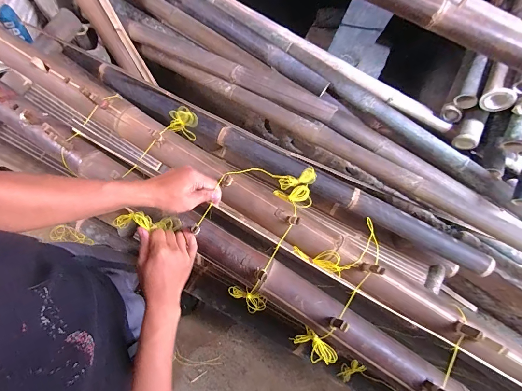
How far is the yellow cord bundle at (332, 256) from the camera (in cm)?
54.3
